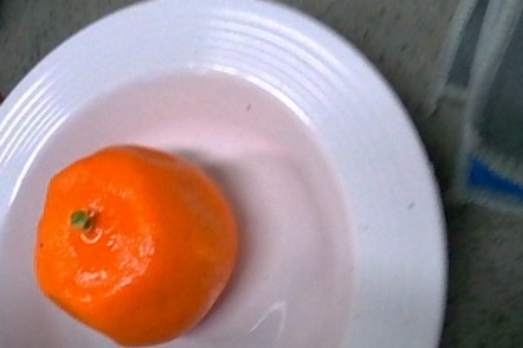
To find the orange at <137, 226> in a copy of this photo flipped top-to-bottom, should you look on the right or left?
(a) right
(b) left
(b) left
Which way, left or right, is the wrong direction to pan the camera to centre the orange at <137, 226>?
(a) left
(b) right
(b) right
